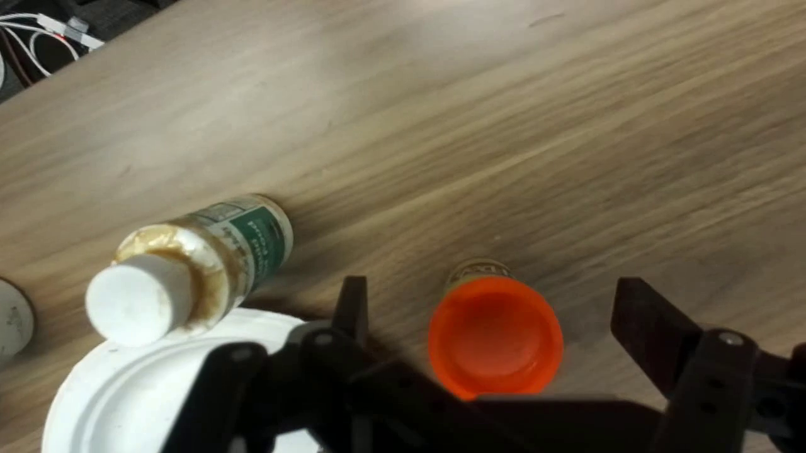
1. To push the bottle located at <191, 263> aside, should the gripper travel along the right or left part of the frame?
Left
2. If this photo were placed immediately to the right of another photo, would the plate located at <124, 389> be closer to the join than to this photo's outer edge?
Yes
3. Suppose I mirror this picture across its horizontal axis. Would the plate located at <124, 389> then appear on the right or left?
Left
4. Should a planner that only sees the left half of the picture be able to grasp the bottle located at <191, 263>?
Yes
